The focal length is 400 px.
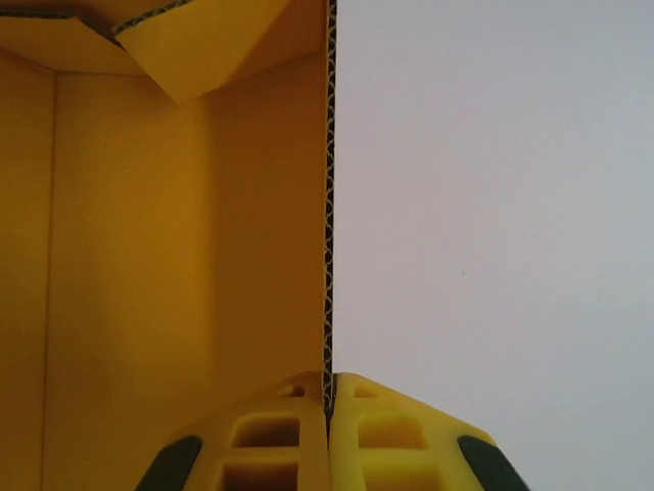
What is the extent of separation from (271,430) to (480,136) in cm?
43.4

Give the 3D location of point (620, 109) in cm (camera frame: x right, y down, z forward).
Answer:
(30.4, -14.0, 41.1)

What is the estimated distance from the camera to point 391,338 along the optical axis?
19.81 inches

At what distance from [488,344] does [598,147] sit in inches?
9.62

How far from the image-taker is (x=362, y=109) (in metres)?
0.474

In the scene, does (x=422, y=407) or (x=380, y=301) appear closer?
(x=422, y=407)

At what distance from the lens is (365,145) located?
479mm

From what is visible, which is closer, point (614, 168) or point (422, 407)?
point (422, 407)

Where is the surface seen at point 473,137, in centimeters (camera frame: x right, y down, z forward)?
(16.0, -11.9, 44.0)

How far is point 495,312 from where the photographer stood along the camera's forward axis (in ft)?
1.509

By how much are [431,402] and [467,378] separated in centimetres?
5.6

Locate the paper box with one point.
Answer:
(184, 256)

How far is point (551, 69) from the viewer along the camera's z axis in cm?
41.6

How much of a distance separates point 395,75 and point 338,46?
0.078 meters

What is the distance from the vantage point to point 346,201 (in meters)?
0.495

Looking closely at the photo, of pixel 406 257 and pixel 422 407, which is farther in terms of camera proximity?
pixel 406 257

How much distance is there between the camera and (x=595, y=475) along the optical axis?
46.5 centimetres

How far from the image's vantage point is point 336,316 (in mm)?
521
